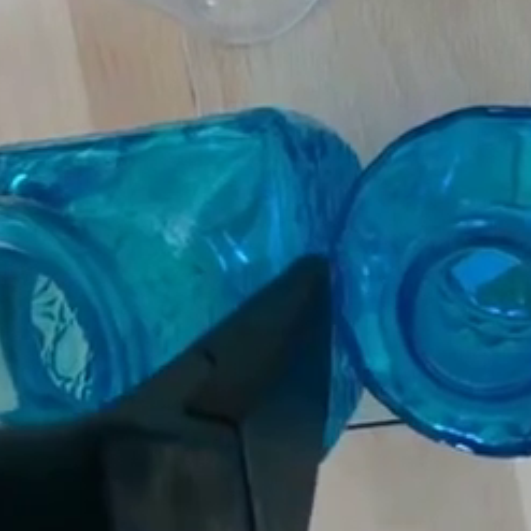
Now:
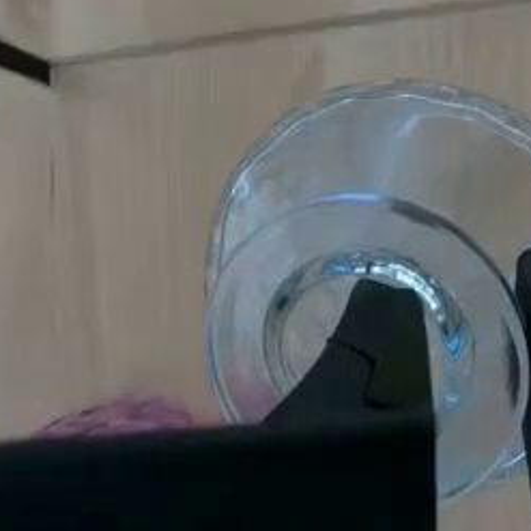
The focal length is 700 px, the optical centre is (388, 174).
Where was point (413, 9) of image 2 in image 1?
out of view
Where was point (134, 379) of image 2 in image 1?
out of view
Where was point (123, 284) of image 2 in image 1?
out of view
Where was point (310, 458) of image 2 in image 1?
on the gripper
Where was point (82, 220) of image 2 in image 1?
out of view
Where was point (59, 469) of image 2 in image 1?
on the gripper
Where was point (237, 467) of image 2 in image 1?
on the gripper
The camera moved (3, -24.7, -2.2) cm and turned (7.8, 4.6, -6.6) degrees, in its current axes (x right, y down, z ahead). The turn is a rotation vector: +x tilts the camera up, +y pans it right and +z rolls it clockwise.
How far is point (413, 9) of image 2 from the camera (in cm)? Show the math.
Same point in image 1: out of view, so can't triangulate
Estimated depth ≈ 29.8 cm
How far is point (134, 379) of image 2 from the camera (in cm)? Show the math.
Same point in image 1: out of view, so can't triangulate
Estimated depth ≈ 30.1 cm
